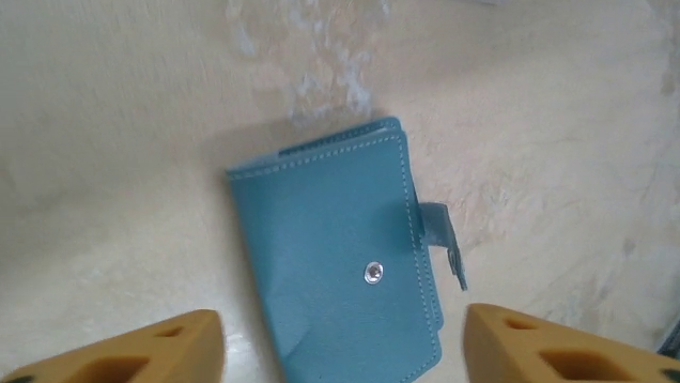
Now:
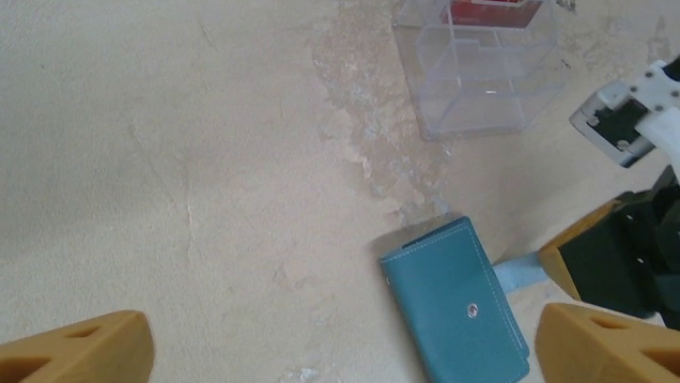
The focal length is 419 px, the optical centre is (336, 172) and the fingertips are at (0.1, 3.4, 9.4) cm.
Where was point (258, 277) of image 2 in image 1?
out of view
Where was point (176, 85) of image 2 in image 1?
out of view
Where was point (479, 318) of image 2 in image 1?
[382, 284]
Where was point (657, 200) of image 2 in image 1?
out of view
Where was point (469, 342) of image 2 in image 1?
[359, 317]
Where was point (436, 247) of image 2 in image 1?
[336, 163]
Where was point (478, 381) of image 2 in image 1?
[362, 377]
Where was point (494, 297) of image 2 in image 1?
[413, 256]
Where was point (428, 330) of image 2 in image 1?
[292, 294]
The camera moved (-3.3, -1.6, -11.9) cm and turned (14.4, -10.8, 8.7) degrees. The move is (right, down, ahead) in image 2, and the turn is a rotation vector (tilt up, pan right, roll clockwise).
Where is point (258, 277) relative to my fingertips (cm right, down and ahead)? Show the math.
Match in image 1: out of view, so can't triangulate
Estimated depth ≈ 23.3 cm
Right of the camera = (x − centre x) × depth / focal length = (258 − 336) × 23.3 / 419 = -4.3 cm
Down from the camera = (y − centre y) × depth / focal length = (277 − 172) × 23.3 / 419 = 5.8 cm
Offset = (right, down, depth) − fingertips = (-4.3, 5.8, 23.3) − (0.1, 3.4, 9.4) = (-4.4, 2.4, 13.9) cm
Between the fingers? no
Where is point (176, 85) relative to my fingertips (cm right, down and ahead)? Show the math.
Match in image 1: out of view, so can't triangulate
Estimated depth ≈ 24.2 cm
Right of the camera = (x − centre x) × depth / focal length = (176 − 336) × 24.2 / 419 = -9.2 cm
Down from the camera = (y − centre y) × depth / focal length = (85 − 172) × 24.2 / 419 = -5.0 cm
Offset = (right, down, depth) − fingertips = (-9.2, -5.0, 24.2) − (0.1, 3.4, 9.4) = (-9.3, -8.4, 14.8) cm
Between the fingers? no
